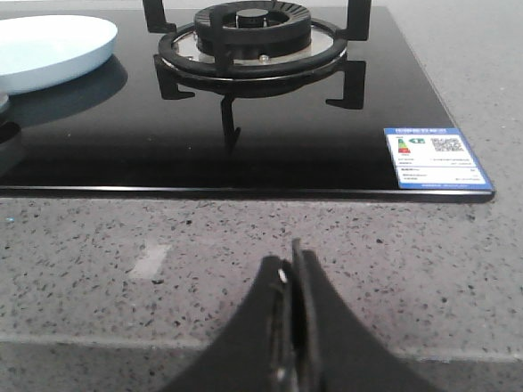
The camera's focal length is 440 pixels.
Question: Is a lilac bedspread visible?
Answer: No

Question: left or right of the jaws: the blue-and-white label seen at (436, 157)
Answer: Right

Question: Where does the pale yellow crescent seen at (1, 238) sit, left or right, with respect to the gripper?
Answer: The camera can't see the pale yellow crescent from here.

